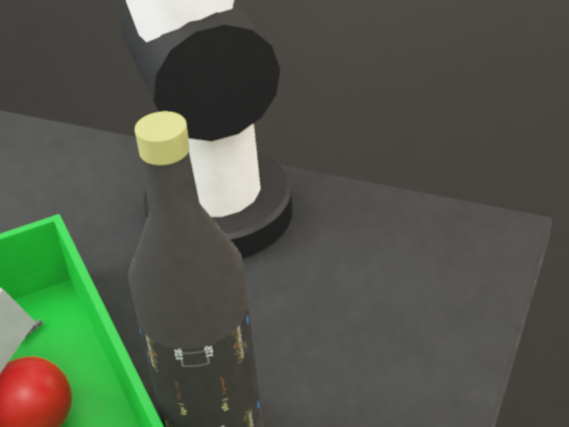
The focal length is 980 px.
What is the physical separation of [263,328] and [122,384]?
0.442ft

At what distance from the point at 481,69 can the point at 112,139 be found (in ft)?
5.029

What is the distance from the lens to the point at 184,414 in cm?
68.9

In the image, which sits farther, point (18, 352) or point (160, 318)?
point (18, 352)

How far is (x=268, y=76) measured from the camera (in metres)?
0.824

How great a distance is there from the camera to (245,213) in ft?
3.028

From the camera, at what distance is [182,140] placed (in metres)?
0.572

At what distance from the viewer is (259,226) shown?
0.911 m

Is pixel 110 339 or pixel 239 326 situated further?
pixel 110 339

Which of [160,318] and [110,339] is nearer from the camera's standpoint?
[160,318]

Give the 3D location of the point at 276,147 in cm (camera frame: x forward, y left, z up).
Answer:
(224.3, 1.7, 15.1)

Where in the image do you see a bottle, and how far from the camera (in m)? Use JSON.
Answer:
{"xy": [190, 294], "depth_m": 0.617}

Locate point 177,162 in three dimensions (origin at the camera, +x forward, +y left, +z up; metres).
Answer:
(0.577, 0.063, 0.030)

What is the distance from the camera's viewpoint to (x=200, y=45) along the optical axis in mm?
784

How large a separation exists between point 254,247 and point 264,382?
0.506 feet

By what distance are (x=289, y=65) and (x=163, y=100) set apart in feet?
5.688

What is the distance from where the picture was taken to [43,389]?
0.741 metres

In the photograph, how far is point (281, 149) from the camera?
223.4 cm
